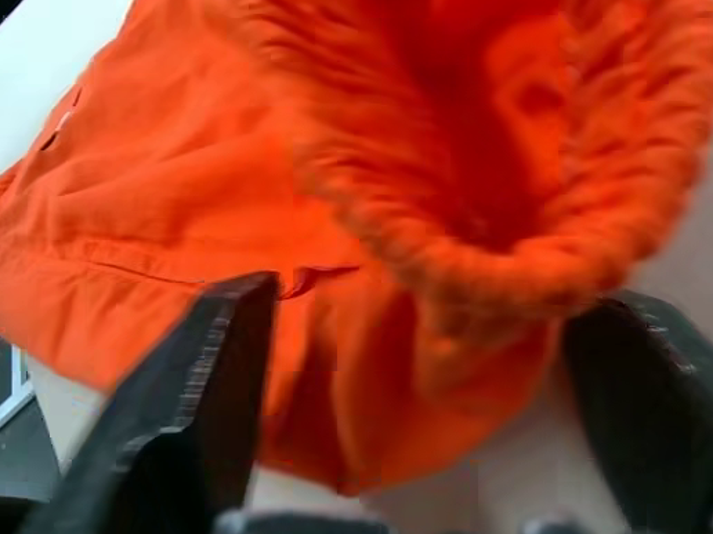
(1) What distance separates point (49, 151) from the camera? In mm, please. Format: JSON
Solution: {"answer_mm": 238}
(2) What's the range from the camera to point (184, 238)? In mm, please. Format: JSON
Solution: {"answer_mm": 162}
(3) what is distance of point (199, 422) to the camera
In mm, please. Format: JSON
Solution: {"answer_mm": 62}
(4) Pick the nearer of point (144, 10) and point (677, 198). Format: JSON
Solution: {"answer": "point (677, 198)"}
(5) What's the distance to point (304, 298) from the camera position? In mm, please. Format: JSON
Solution: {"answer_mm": 116}
(6) what is distance between point (49, 151) and point (144, 10)
In mm, please. Format: JSON
Solution: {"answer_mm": 75}
(7) Kindly provide the distance between point (304, 298) and point (79, 251). In mm, please. Format: JSON
Solution: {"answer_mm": 112}
